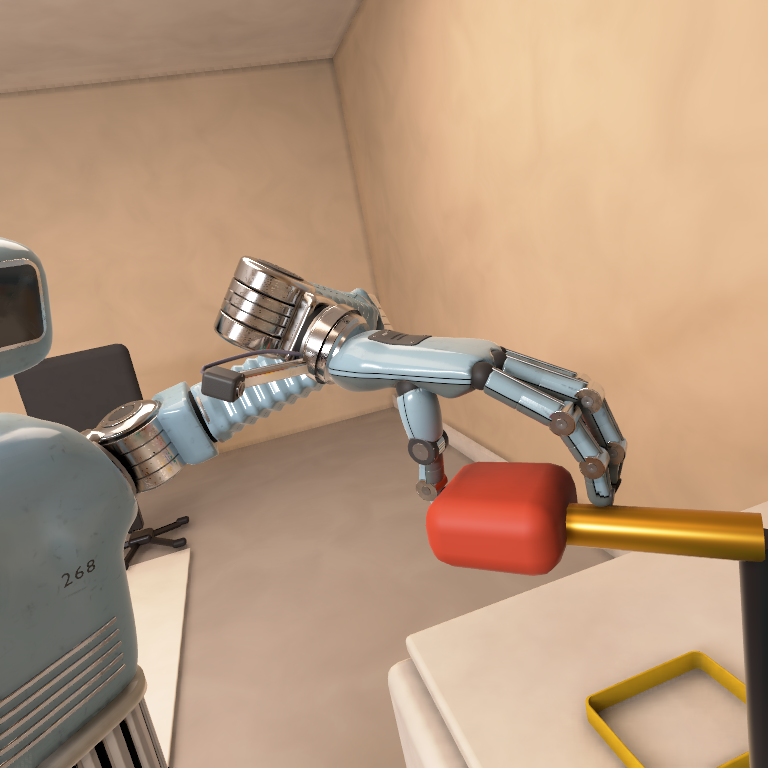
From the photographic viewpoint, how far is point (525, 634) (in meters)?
0.671

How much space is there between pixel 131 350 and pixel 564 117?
3358mm

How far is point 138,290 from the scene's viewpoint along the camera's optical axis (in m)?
4.018

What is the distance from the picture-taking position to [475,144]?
2436 mm

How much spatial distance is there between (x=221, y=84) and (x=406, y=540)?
339.6 centimetres

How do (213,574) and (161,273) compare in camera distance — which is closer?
(213,574)

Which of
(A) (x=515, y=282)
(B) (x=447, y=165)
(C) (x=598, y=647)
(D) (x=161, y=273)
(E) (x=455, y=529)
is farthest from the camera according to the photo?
(D) (x=161, y=273)

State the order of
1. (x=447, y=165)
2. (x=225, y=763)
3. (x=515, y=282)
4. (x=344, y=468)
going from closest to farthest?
(x=225, y=763) → (x=515, y=282) → (x=447, y=165) → (x=344, y=468)

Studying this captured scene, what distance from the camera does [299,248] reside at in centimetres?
428.5

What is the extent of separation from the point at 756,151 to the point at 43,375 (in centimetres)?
265.6

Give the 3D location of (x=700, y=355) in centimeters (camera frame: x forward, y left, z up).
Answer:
(154.1, -87.1, 7.8)

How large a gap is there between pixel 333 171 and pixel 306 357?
4169mm

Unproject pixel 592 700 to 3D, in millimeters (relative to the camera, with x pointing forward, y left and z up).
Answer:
(544, -202, -307)

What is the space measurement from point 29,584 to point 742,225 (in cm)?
153.9

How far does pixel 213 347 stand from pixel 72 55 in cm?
197.5

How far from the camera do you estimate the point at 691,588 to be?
2.274 feet

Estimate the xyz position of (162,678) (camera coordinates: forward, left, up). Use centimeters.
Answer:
(189.2, 74.9, -99.5)

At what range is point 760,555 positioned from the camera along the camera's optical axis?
307mm

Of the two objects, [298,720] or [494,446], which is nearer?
[298,720]

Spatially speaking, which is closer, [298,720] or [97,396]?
[298,720]

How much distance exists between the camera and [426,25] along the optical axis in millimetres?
2599

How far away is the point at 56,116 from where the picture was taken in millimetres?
3704

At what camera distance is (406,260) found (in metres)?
3.667
